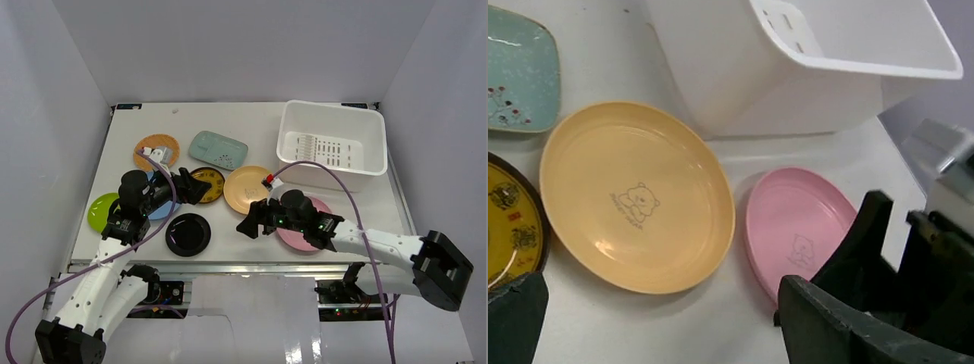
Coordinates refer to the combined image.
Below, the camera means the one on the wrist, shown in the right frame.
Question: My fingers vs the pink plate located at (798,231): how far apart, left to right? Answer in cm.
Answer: right: 15.3

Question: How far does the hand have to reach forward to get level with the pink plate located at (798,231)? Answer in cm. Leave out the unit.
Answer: 25.3

